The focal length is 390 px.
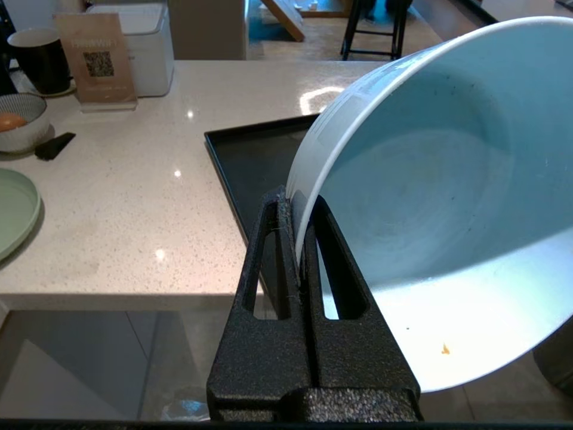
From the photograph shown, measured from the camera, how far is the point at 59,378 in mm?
589

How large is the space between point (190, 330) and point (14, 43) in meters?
0.945

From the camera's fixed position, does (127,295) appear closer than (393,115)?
No

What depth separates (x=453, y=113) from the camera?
0.483 ft

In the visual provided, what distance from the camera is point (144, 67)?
0.676m

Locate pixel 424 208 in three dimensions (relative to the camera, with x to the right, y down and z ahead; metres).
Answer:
(0.059, -0.003, 0.170)

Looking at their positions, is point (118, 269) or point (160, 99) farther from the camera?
point (160, 99)

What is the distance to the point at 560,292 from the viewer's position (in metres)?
0.151

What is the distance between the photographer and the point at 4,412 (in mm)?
453

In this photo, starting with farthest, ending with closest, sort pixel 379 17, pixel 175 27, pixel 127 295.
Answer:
pixel 379 17
pixel 175 27
pixel 127 295

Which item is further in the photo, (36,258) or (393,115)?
(36,258)

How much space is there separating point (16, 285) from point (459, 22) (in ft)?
13.137

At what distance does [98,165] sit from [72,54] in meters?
0.211

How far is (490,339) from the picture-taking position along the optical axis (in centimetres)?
15.4

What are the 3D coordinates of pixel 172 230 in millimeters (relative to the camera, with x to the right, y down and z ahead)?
(-152, 21, 502)

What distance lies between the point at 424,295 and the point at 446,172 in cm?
5.2

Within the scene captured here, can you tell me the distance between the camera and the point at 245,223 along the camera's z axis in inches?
19.66

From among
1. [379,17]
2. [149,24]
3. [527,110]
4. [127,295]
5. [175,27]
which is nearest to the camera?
[527,110]

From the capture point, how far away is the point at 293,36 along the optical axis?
3.032 meters

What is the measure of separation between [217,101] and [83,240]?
38.1 centimetres

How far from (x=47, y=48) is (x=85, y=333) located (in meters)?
0.515

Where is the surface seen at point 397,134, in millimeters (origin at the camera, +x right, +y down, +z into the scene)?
(42, -31, 152)

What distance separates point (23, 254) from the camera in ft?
1.487
